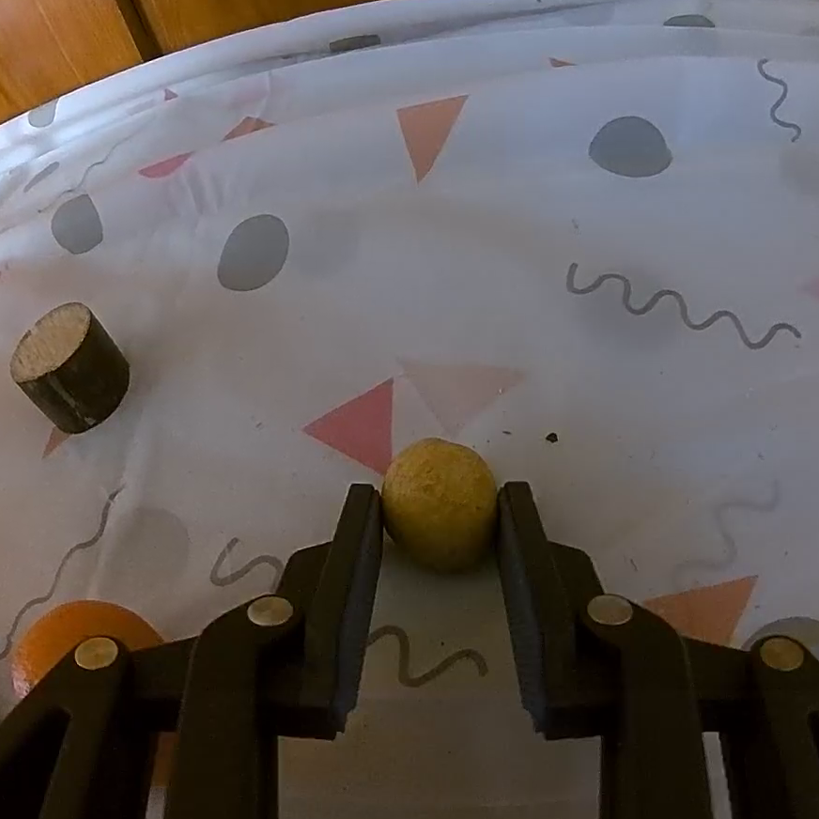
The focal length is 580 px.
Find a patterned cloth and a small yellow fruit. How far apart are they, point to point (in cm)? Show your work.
Patterned cloth: at (817, 299), depth: about 13.8 cm
Small yellow fruit: at (437, 486), depth: about 10.9 cm
Offset across the image: about 11.5 cm
Depth offset = 13.8 - 10.9 = 2.9 cm
Straight-line distance = sqrt(offset across the image^2 + depth offset^2) = sqrt(11.5^2 + 2.9^2) = 11.9 cm
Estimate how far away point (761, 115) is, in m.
0.17
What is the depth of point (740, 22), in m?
0.24
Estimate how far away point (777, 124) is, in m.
0.17
